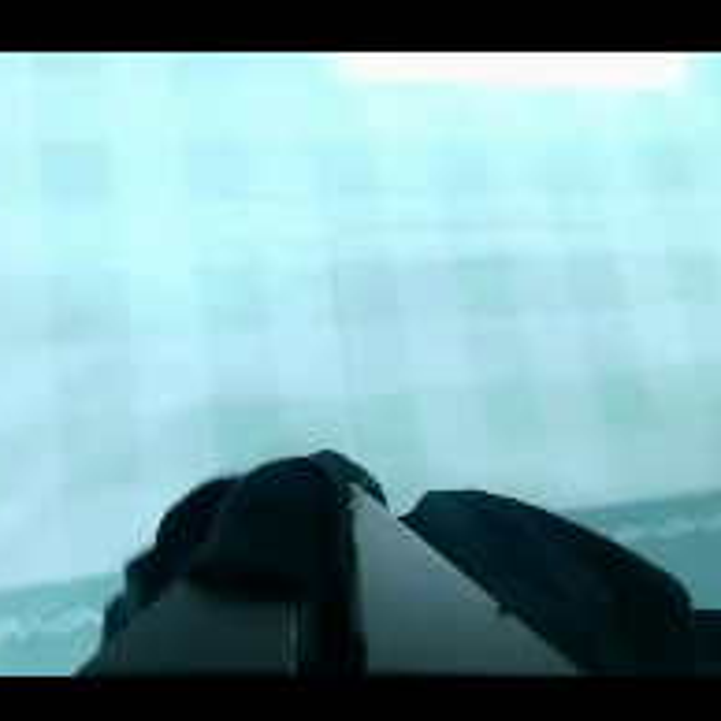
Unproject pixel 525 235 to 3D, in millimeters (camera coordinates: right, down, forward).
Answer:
(105, -79, 569)

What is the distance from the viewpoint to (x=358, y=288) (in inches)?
20.56

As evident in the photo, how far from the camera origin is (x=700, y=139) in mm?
639

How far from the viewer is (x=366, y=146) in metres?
0.55

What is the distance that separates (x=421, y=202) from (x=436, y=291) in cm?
5.9

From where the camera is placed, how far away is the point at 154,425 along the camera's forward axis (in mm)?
460

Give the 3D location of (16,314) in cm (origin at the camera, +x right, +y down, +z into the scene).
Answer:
(-17.7, -2.4, 45.7)

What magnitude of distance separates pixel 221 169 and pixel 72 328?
12.9 cm

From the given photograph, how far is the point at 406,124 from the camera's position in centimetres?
56.5

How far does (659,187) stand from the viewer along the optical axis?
614mm

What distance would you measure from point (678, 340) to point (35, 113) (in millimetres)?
412

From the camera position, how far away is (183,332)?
0.48 m

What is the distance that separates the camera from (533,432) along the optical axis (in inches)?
20.67

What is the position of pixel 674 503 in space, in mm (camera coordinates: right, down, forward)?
(188, 86, 538)

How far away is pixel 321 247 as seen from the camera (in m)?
0.52

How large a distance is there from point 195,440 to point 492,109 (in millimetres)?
297

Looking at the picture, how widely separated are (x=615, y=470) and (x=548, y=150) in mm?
215

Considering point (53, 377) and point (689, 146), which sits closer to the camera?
point (53, 377)

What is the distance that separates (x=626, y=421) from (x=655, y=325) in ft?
0.24
